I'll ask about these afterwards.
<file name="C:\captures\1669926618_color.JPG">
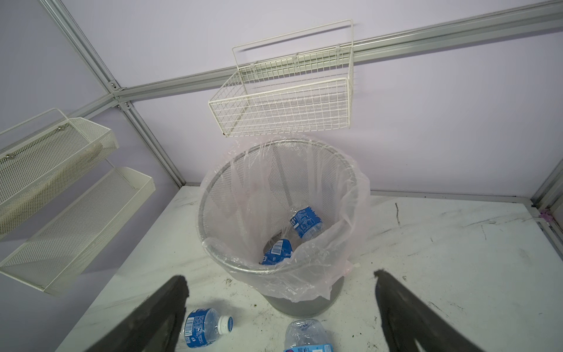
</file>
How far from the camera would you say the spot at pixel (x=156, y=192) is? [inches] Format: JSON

{"result_in": 32.3}

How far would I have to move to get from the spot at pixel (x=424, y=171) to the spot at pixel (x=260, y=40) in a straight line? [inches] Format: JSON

{"result_in": 21.1}

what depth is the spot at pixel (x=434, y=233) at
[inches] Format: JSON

{"result_in": 19.1}

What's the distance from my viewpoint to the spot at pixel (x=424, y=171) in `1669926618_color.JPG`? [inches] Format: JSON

{"result_in": 21.5}

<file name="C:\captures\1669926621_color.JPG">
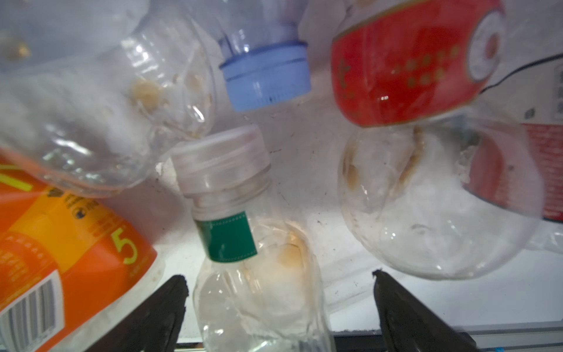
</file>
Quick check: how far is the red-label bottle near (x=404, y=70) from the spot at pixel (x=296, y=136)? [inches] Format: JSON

{"result_in": 2.4}

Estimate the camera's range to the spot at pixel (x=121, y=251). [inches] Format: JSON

{"result_in": 3.6}

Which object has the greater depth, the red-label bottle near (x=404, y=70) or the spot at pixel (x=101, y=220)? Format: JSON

{"result": "spot at pixel (x=101, y=220)"}

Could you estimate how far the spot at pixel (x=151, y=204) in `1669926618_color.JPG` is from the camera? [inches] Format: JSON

{"result_in": 31.5}

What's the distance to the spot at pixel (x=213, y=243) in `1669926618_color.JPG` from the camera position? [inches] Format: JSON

{"result_in": 10.9}

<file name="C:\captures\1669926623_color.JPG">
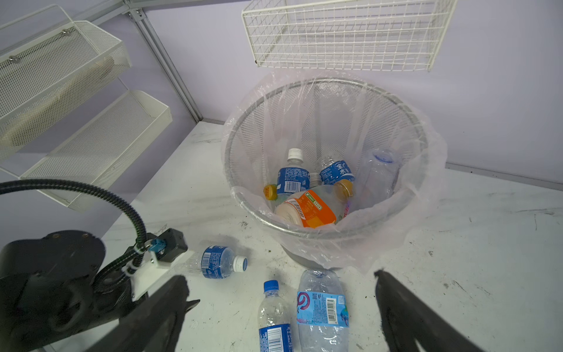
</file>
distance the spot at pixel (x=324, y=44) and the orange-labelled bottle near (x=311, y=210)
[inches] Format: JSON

{"result_in": 13.2}

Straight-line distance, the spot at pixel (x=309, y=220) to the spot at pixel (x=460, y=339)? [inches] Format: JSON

{"result_in": 10.2}

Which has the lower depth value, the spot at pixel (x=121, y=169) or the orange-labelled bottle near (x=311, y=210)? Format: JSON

{"result": "orange-labelled bottle near (x=311, y=210)"}

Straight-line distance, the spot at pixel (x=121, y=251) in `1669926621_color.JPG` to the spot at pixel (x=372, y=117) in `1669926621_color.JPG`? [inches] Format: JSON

{"result_in": 4.9}

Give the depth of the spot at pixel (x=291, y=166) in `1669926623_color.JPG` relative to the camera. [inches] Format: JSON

{"result_in": 15.3}

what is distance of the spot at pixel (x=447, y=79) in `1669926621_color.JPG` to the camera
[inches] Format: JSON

{"result_in": 2.5}

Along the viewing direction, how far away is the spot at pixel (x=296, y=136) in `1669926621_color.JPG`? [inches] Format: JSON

{"result_in": 4.6}

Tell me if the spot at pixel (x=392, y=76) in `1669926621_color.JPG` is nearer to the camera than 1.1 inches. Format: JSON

{"result": false}

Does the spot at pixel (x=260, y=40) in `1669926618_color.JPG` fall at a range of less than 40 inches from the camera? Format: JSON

{"result": true}

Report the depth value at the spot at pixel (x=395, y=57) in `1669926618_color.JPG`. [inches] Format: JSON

{"result_in": 15.7}

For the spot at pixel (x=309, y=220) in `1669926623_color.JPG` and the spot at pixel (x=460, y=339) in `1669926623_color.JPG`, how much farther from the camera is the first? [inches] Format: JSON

{"result_in": 10.2}

